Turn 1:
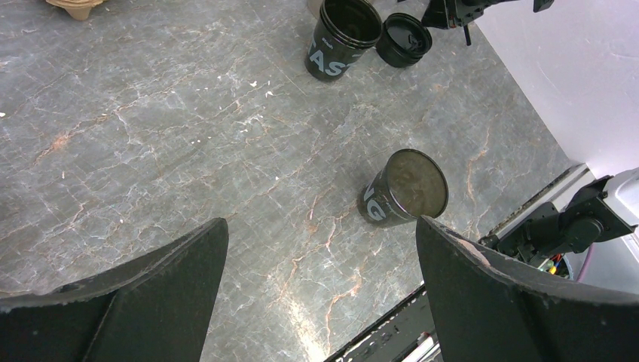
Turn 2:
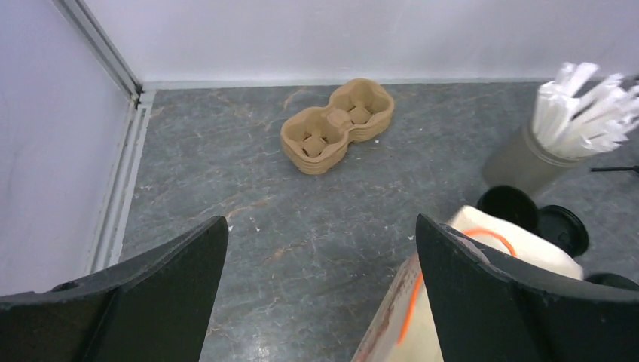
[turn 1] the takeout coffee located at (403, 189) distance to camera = 365 mm
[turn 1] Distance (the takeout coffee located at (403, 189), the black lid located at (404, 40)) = 329 mm
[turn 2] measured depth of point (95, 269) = 551 mm
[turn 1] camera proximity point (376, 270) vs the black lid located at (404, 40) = Point (376, 270)
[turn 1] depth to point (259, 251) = 372 mm
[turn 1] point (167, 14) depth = 437 mm
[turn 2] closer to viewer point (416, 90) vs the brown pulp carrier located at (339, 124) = The brown pulp carrier located at (339, 124)
